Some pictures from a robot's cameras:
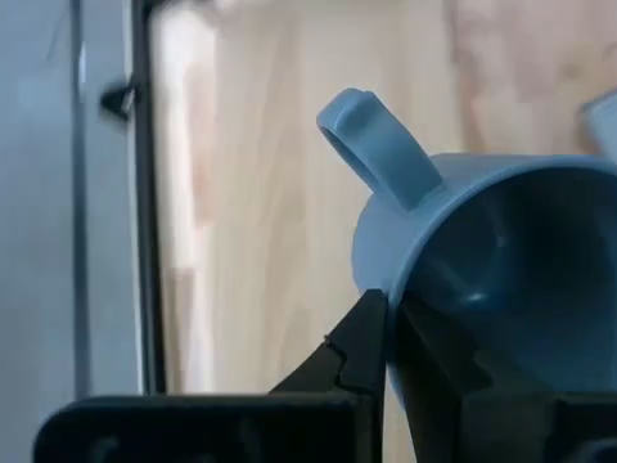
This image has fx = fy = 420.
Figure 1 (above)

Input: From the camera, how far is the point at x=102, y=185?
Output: 185 centimeters.
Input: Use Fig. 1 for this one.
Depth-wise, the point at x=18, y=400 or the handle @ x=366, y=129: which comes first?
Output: The handle @ x=366, y=129.
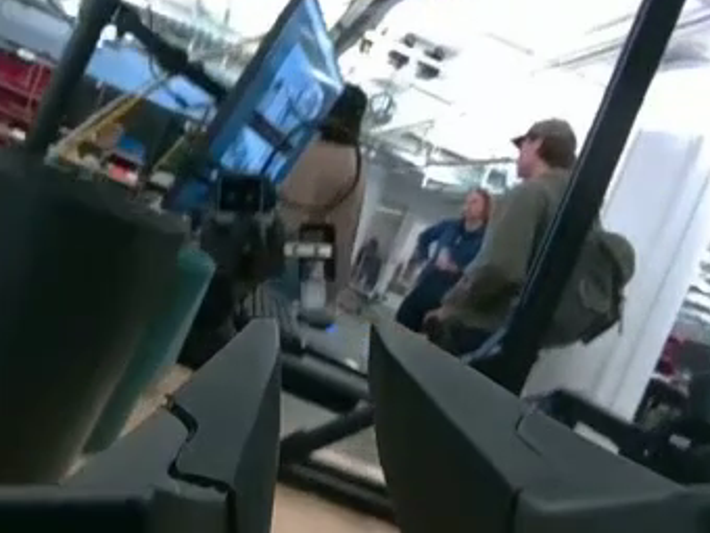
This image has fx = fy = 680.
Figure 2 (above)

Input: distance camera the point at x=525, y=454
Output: 7 centimeters.
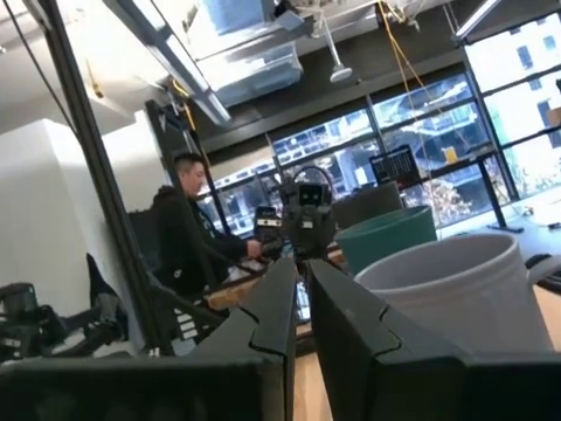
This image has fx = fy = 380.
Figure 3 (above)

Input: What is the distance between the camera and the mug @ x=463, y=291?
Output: 16 centimeters.
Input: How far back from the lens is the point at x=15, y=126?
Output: 392 centimeters.
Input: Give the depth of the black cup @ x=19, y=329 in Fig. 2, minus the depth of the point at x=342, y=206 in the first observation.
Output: -12 centimeters.
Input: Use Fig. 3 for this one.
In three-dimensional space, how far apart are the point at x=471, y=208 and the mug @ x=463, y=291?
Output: 515 centimeters.
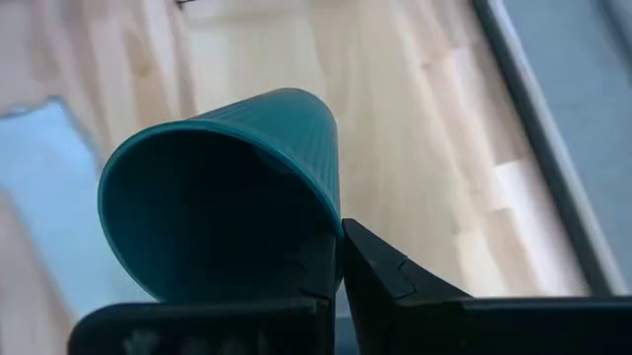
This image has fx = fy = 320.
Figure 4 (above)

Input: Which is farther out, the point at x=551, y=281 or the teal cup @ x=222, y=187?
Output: The point at x=551, y=281.
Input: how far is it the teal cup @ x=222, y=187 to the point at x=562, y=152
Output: 45 centimeters.
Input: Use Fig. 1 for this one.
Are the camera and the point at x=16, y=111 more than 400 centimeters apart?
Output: No.
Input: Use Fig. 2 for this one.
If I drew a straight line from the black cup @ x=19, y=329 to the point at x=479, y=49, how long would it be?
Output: 509 centimeters.
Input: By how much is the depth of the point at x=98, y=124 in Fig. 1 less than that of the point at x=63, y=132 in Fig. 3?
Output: 214 centimeters.
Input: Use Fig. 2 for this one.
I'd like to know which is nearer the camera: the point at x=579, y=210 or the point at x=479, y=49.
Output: The point at x=579, y=210.
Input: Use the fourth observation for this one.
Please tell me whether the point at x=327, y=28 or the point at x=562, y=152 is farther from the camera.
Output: The point at x=562, y=152.
